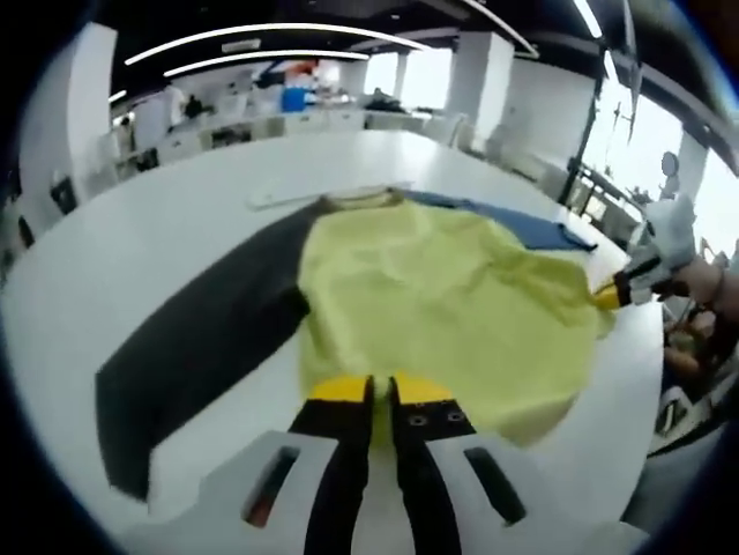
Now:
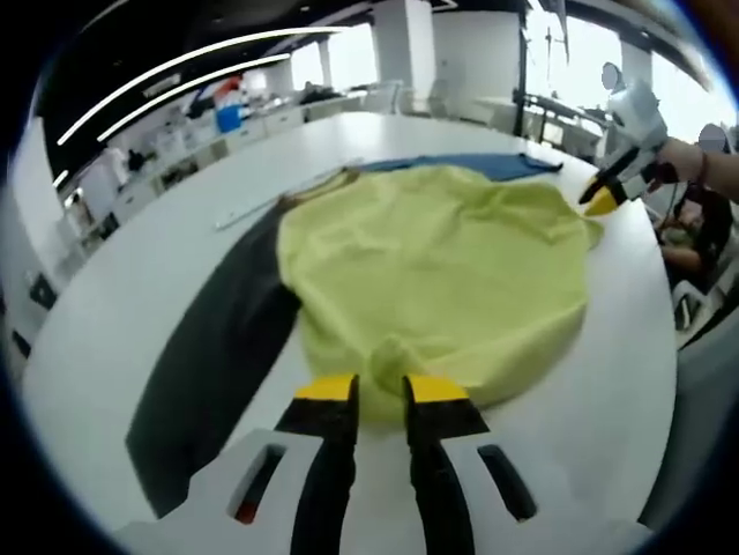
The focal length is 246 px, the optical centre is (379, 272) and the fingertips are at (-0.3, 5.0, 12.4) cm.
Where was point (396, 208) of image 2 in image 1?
[428, 246]
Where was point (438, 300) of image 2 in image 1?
[440, 349]
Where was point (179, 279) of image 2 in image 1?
[199, 242]
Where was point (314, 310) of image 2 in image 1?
[323, 322]
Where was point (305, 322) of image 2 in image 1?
[307, 331]
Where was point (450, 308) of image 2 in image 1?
[450, 361]
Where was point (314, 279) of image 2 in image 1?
[332, 291]
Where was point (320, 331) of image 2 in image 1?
[321, 345]
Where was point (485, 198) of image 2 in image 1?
[513, 261]
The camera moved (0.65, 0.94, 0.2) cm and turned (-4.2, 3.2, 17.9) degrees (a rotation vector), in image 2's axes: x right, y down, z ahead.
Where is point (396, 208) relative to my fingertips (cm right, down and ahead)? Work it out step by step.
Same point in image 1: (428, 246)
Lens distortion: small
Corrected for the turn = (428, 246) rotated by (4.2, -3.2, -17.9) degrees = (401, 216)
Shift in y = 216 - 208 = 8 px, too small to triangulate
Estimated depth ≈ 27.0 cm
Right of the camera ≈ 2.0 cm
Down from the camera ≈ -7.2 cm
Offset = (right, down, depth) - fingertips = (2.0, -7.2, 27.0) - (-0.3, 5.0, 12.4) = (2.3, -12.2, 14.6) cm
Between the fingers? no
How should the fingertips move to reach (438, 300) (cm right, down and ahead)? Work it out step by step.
Same point in image 1: (440, 349)
Lens distortion: too large to triangulate
Estimated depth ≈ 17.7 cm
Right of the camera ≈ 4.4 cm
Down from the camera ≈ 2.0 cm
Offset = (right, down, depth) - fingertips = (4.4, 2.0, 17.7) - (-0.3, 5.0, 12.4) = (4.7, -3.0, 5.3) cm
Between the fingers? no
